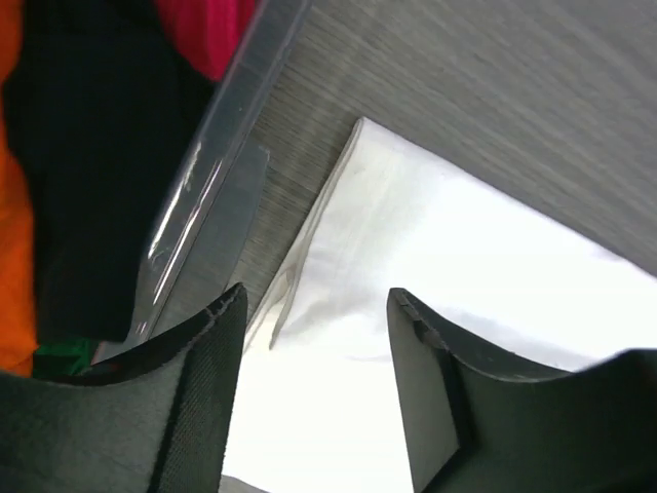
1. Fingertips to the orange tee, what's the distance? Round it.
Roughly 11 cm.
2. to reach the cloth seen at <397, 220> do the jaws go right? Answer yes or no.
Yes.
